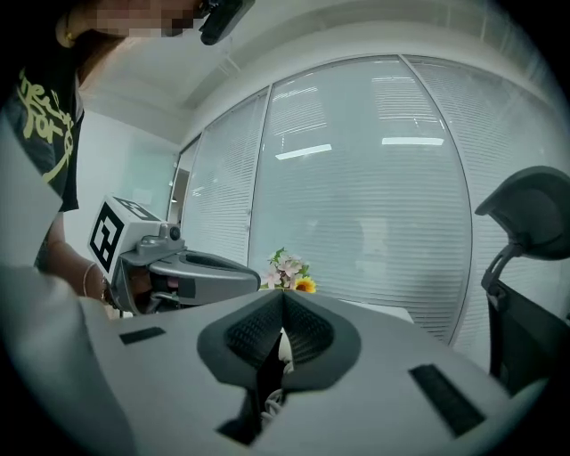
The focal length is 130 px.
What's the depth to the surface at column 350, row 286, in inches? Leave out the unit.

20.0

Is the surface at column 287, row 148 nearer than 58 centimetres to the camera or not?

Nope

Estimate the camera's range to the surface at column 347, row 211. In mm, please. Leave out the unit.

550

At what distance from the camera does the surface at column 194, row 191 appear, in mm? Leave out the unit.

1256

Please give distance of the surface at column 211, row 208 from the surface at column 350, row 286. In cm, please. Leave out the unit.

110.0

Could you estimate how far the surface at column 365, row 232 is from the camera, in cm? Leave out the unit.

50.7

